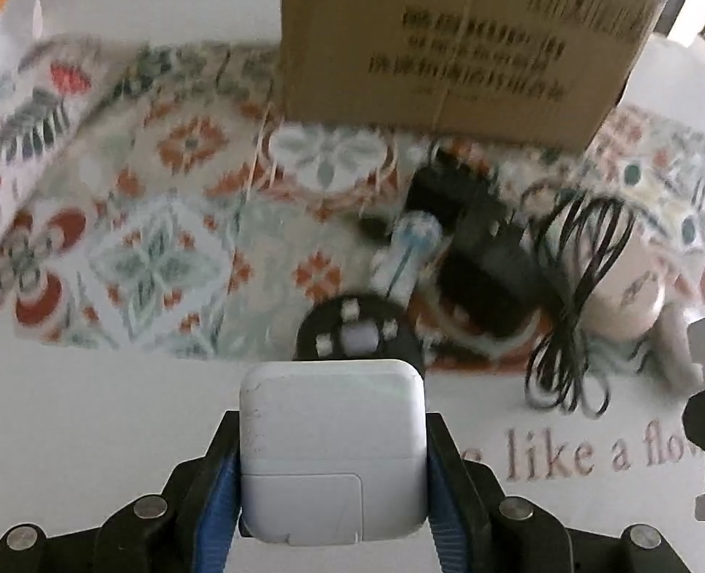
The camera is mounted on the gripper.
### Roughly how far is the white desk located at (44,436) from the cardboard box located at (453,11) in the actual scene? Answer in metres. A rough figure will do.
about 0.31 m

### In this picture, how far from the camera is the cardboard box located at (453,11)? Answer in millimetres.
about 213 mm

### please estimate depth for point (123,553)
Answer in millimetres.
about 56 mm

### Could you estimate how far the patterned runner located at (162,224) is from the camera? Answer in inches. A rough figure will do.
about 10 in

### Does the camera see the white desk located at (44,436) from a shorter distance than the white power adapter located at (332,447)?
no

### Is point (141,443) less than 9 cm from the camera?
no

